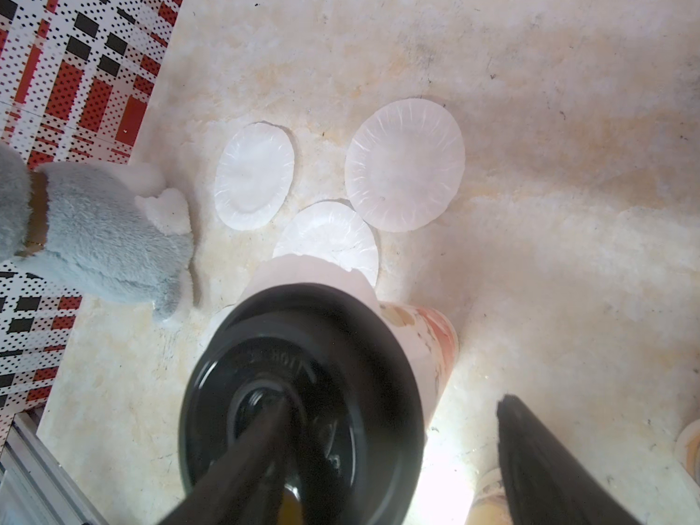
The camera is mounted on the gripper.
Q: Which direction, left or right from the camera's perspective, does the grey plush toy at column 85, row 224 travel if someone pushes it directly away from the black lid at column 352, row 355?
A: left
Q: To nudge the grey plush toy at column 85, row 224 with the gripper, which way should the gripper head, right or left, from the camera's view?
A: left
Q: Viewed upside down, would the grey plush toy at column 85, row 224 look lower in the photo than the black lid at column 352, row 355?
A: yes
